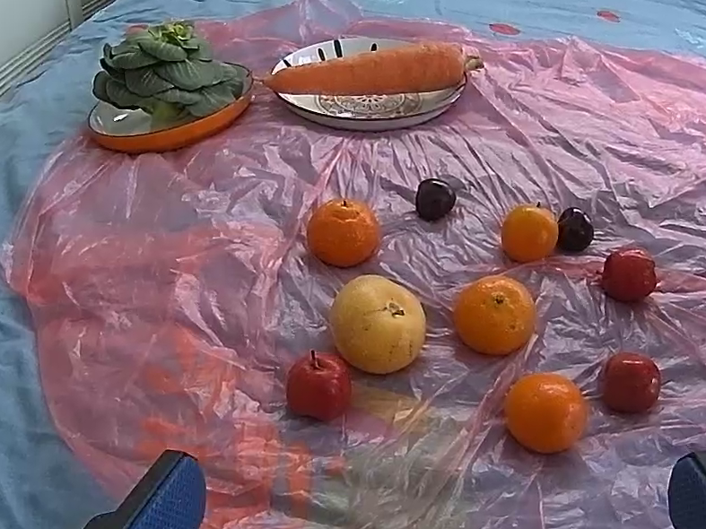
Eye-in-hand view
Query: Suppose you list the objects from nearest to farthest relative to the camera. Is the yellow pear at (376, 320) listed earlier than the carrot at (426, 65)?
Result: yes
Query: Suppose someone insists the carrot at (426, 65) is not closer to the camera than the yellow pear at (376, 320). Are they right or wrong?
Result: right
